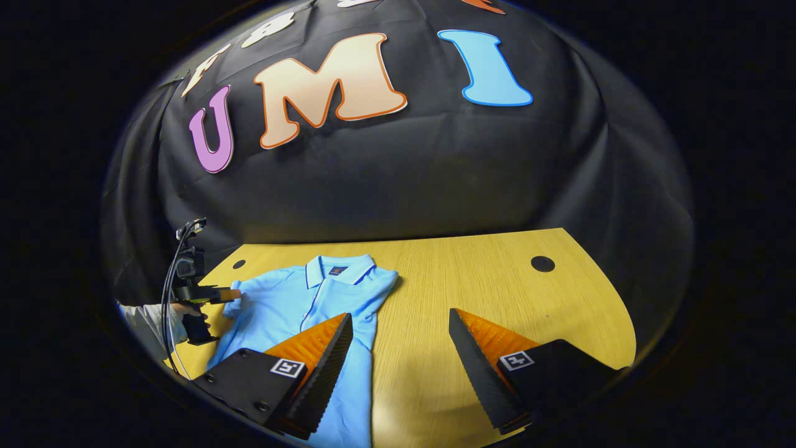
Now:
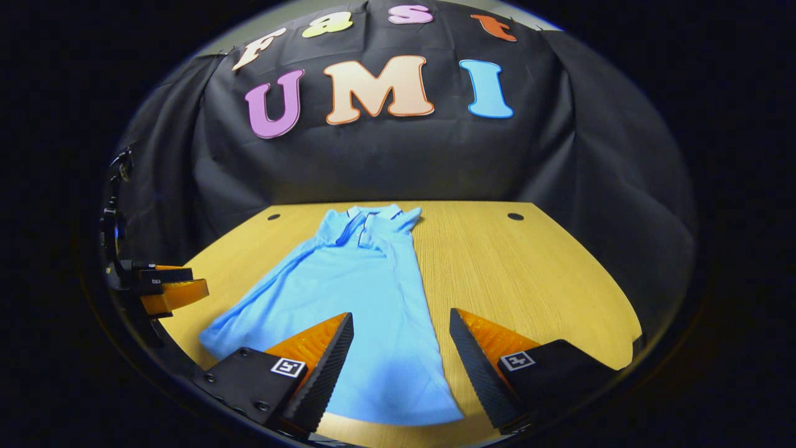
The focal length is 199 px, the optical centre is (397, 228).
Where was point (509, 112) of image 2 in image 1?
[525, 96]
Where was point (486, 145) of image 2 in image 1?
[498, 150]
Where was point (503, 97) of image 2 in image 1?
[513, 75]
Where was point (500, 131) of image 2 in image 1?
[518, 125]
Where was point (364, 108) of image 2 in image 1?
[303, 118]
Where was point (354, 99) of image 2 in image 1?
[290, 108]
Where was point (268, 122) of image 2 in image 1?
[210, 154]
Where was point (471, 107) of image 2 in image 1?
[467, 92]
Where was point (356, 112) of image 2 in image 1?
[294, 126]
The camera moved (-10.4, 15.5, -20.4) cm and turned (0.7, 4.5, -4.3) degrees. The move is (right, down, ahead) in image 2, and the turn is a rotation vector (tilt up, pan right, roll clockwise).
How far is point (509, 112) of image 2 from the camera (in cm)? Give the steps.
Match in image 1: (525, 96)
Lens distortion: too large to triangulate
Estimated depth ≈ 51.7 cm
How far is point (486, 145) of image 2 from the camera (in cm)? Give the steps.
Match in image 1: (498, 150)
Lens distortion: too large to triangulate
Estimated depth ≈ 60.0 cm
